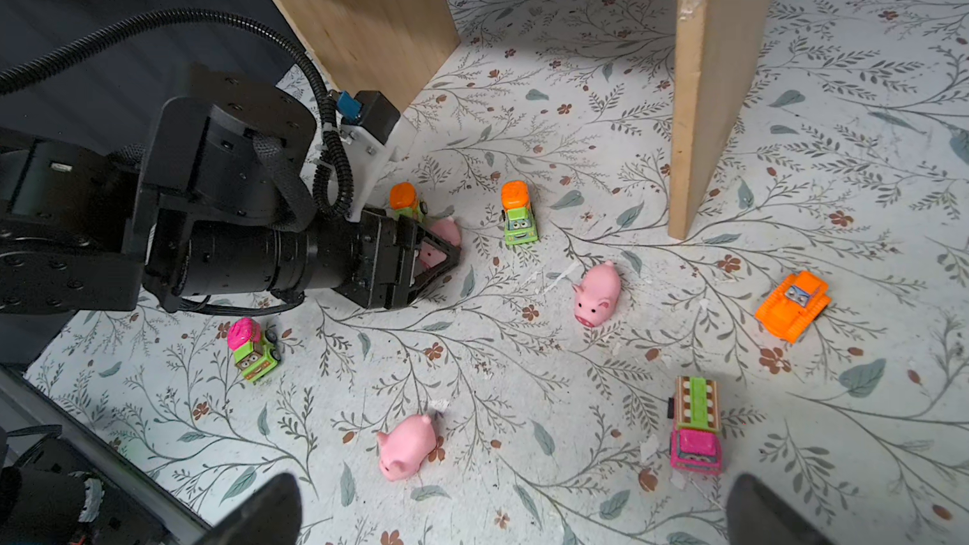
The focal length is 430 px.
> In image terms, is the orange vehicle at pixel <798, 300> left of the end effector? Return a boolean.
False
> Where does the pink-and-green vehicle at pixel <249, 345> sit laterally compared with the fingertips?
Left 9.2 inches.
> Would a 19 inches advance of the TCP along its approach vector fall short of the pink-and-green vehicle at pixel <249, 345>? Return a boolean.
False
> how far till the fingertips are even with the orange vehicle at pixel <798, 300>
7.0 inches.
